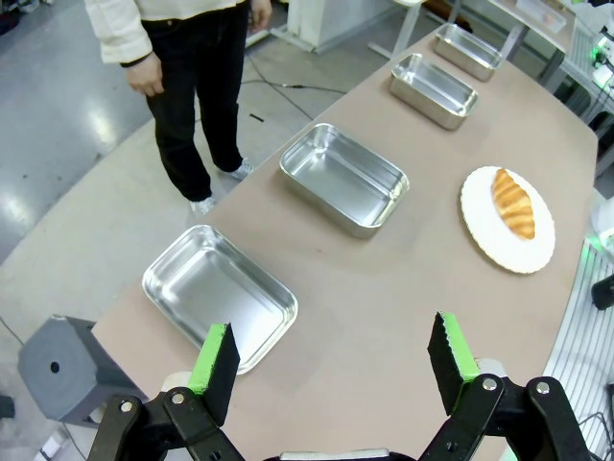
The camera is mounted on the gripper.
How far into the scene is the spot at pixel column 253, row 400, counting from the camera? About 41.8 centimetres
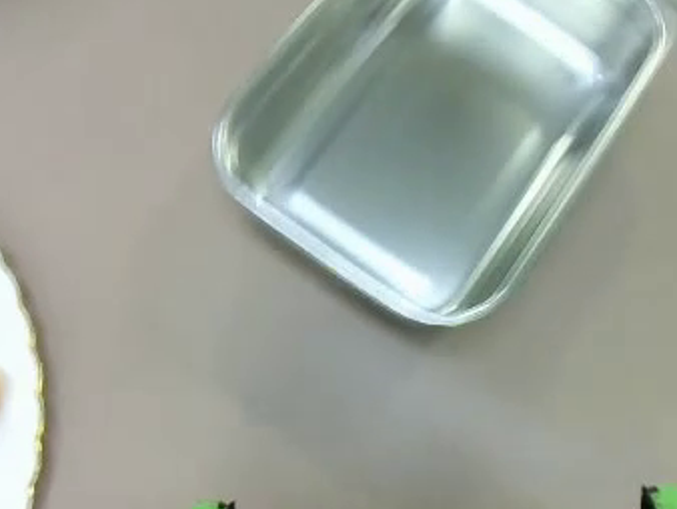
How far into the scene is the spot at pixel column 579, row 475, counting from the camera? About 29.1 centimetres
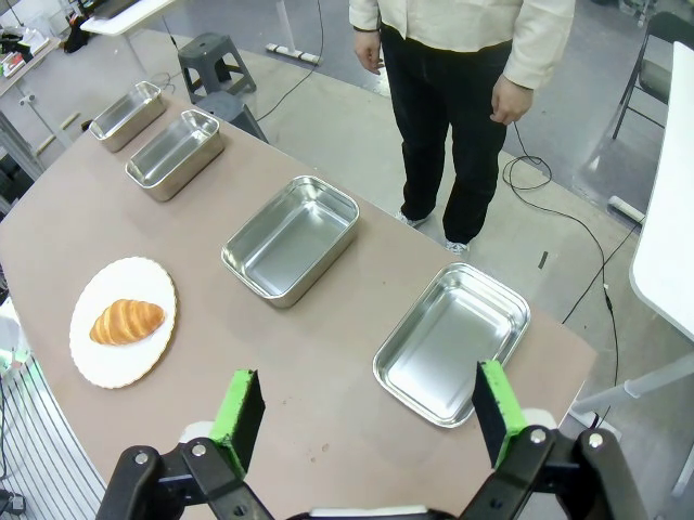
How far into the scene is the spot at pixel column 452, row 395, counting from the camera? About 45.3 centimetres
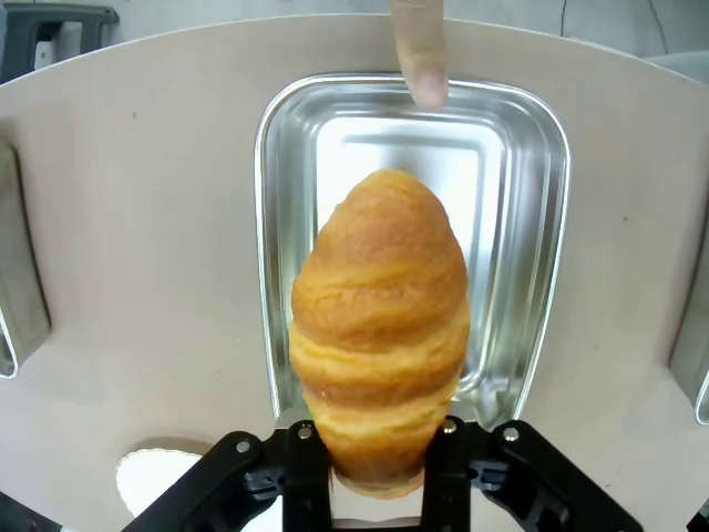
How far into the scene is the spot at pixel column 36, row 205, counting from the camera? About 22.6 centimetres
